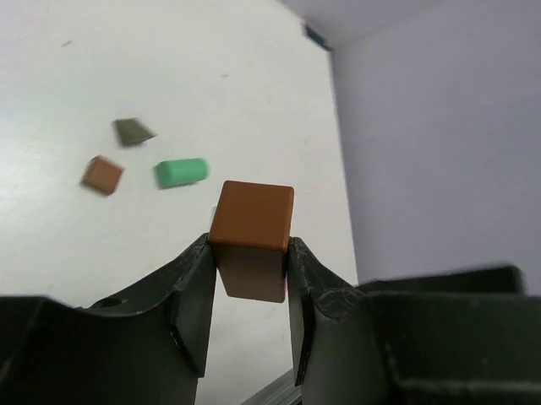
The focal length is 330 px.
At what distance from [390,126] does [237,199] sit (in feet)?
2.497

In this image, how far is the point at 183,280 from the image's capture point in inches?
3.59

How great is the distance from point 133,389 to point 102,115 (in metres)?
0.353

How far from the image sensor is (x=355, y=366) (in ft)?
0.157

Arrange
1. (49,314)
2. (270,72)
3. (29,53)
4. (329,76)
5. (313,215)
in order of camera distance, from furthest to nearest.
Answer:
(329,76), (313,215), (270,72), (29,53), (49,314)

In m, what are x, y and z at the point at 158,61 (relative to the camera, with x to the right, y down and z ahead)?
(-0.134, -0.184, 0.419)

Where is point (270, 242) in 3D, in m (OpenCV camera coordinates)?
(0.002, 0.014, 0.124)

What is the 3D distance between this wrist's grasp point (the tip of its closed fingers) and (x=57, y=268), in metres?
0.243

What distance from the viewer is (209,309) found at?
12.2cm

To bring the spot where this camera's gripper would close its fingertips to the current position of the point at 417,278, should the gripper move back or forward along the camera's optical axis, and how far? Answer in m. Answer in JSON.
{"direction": "forward", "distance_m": 0.069}

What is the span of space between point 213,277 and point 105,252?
0.827 feet

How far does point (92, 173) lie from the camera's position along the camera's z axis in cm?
32.4

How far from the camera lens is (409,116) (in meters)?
0.773

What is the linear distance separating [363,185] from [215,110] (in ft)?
1.605

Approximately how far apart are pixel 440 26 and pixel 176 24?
604 millimetres

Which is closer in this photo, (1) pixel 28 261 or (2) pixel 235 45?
(1) pixel 28 261

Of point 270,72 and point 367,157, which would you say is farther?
point 367,157

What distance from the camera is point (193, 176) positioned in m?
0.420

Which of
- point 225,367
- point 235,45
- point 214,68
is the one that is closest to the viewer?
point 225,367

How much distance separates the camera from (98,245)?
0.334m

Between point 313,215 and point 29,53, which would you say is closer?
point 29,53

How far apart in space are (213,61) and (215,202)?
21.7 cm

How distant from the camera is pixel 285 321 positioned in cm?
55.5

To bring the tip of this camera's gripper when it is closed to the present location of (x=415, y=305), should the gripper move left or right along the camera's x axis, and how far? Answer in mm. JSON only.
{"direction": "right", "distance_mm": 21}

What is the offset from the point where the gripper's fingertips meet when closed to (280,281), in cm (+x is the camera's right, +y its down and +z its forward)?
(1.2, 1.7, -0.3)

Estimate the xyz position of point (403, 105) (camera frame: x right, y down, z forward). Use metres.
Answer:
(0.330, -0.237, 0.781)

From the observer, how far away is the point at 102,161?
333 millimetres
